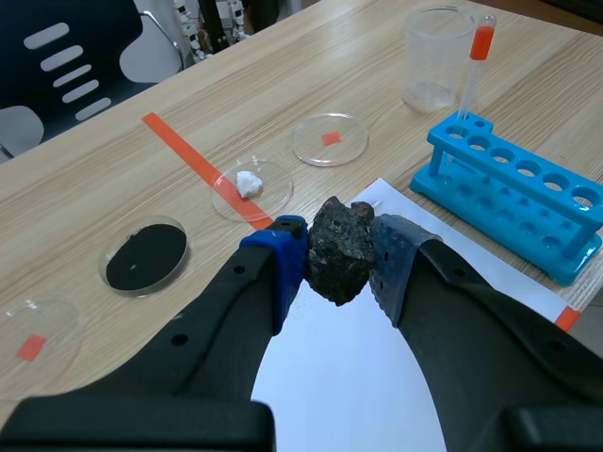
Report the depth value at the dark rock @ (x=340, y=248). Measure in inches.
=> Approximately 4.5 inches
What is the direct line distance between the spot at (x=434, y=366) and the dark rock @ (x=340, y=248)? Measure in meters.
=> Approximately 0.042 meters
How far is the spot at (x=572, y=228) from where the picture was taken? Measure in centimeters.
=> Approximately 31.3 centimeters
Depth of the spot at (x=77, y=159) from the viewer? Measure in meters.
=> Approximately 0.478 meters
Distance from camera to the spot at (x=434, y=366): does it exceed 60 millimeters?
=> Yes
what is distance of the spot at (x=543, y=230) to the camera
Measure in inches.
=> Approximately 12.4 inches
